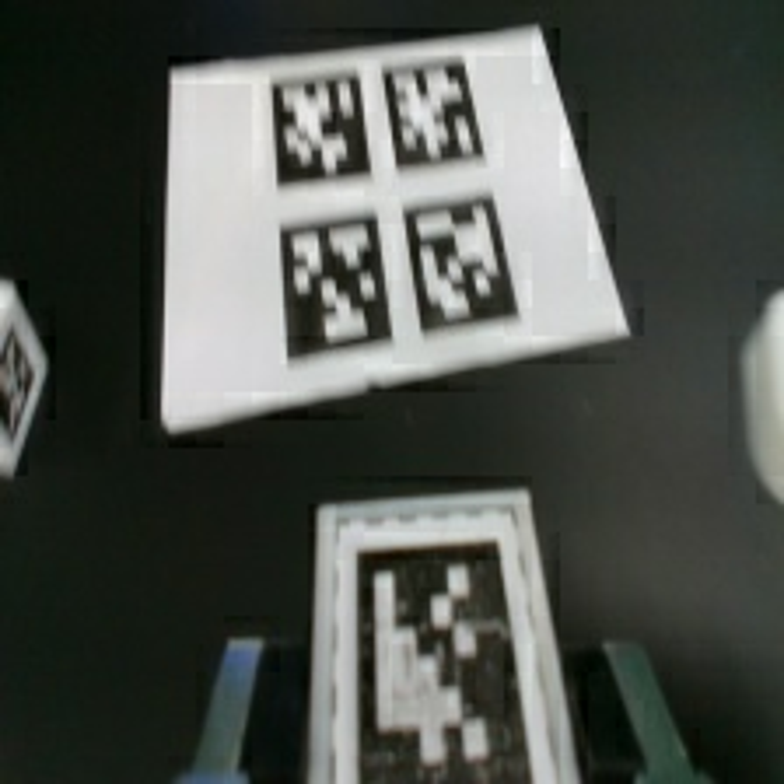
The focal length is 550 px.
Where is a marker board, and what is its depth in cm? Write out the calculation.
Pixel: (379, 218)
Endpoints: (165, 254), (579, 163)
Apparent size = sqrt((579 - 165)^2 + (254 - 163)^2) = 424 px
True size: about 21.1 cm
Distance from the camera = focal length * true size / apparent size = 550 * 21.1 / 424 = 27.4 cm
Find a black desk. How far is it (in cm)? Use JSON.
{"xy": [89, 526], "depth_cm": 21.3}
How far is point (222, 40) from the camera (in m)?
0.31
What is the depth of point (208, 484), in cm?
22.2
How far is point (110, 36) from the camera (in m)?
0.31
